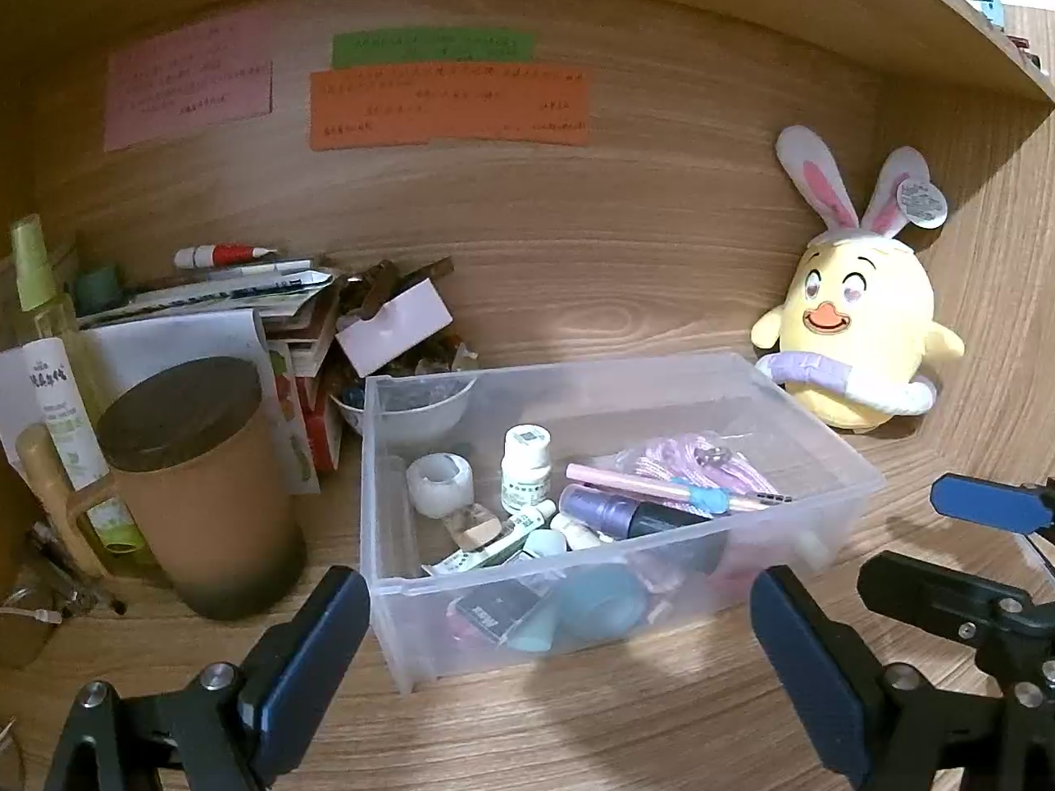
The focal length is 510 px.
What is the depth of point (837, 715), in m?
0.06
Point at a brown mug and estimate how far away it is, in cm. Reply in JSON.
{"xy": [200, 485], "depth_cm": 17.2}
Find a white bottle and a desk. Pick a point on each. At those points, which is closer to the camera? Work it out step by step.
White bottle: at (525, 468), depth: about 28.1 cm
Desk: at (561, 765), depth: about 17.8 cm
Depths: 17.8 < 28.1
Closer to the camera: desk
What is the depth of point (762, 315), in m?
0.48
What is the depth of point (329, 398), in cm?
31.2
